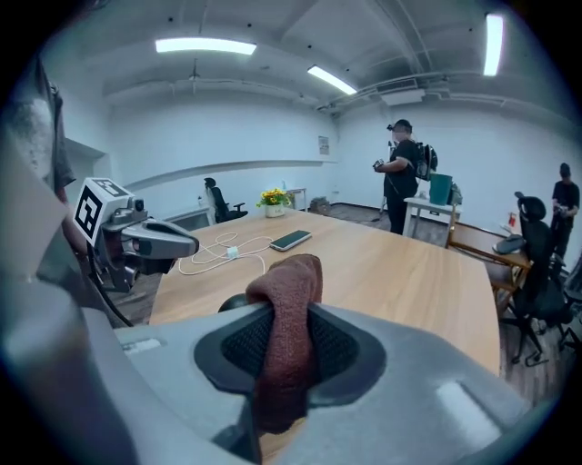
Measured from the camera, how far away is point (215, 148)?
227.2 centimetres

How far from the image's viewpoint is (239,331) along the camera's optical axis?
6.4cm

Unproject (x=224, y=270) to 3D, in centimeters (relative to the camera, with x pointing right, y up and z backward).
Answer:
(-19.6, -10.5, -36.4)

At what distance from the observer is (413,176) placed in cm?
111.1

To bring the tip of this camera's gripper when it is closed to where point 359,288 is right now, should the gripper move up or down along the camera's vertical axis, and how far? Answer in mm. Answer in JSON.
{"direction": "down", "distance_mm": 62}

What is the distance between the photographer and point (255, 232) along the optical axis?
24.97 inches

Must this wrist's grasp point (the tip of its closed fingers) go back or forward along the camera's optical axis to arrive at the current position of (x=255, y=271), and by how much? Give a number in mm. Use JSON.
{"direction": "forward", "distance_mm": 246}

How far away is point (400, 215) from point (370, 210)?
8.492 feet

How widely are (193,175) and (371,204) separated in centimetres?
450.3

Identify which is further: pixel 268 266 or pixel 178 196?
pixel 178 196

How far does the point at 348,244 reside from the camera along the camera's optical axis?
44.2 centimetres

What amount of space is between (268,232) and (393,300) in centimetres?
51.7

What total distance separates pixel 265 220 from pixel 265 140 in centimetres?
284.2

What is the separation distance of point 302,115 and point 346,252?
4.094m

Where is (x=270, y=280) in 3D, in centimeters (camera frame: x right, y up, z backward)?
(-1.6, -3.5, -9.9)

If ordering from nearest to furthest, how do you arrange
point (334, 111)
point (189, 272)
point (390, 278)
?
point (390, 278) < point (189, 272) < point (334, 111)

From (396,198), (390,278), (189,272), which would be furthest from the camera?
(396,198)

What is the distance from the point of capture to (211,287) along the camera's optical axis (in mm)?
296

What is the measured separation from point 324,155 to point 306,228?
394.7 cm

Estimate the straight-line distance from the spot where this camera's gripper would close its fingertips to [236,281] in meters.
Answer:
0.253

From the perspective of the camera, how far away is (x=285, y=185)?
3.231 m

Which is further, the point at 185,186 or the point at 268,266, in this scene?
the point at 185,186

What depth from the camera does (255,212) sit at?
3173 millimetres

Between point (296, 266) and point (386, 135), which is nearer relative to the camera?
point (296, 266)

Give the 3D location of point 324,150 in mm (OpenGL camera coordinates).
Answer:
(943, 2481, -3656)

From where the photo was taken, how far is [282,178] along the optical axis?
327.7 centimetres

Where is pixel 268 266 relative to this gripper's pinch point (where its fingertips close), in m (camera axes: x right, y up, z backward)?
(-0.058, -0.038, -0.261)
